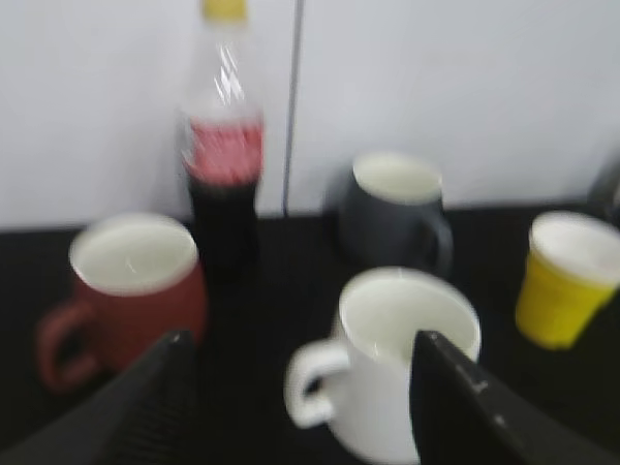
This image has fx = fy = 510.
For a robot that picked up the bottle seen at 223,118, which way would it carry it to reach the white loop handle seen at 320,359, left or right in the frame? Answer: right
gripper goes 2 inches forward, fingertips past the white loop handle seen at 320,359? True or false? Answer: false
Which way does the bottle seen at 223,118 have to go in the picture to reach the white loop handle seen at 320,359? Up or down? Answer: down
